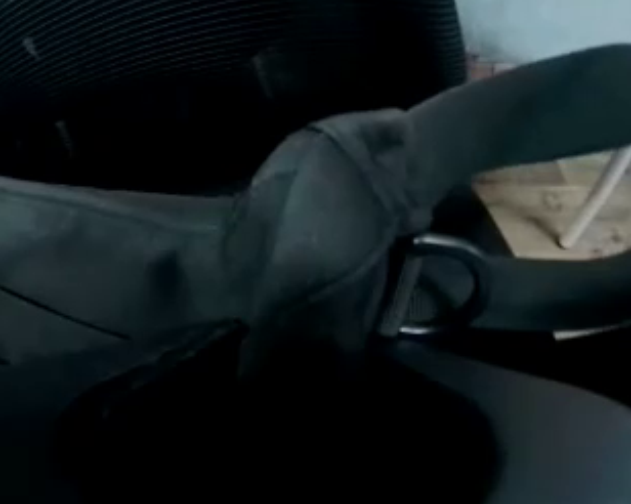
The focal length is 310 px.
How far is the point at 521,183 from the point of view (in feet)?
2.296

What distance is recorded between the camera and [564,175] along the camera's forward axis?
27.34 inches

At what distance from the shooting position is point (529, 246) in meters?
0.595

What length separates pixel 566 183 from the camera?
2.226 feet

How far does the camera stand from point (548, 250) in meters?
0.584
